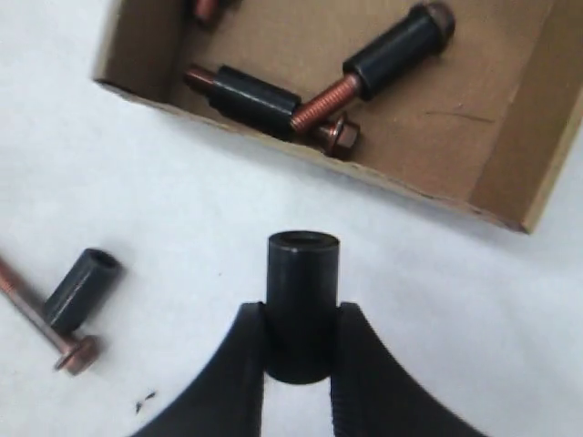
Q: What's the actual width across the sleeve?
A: Just about 1.8 cm.
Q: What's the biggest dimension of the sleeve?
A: Roughly 3.7 cm at its longest.
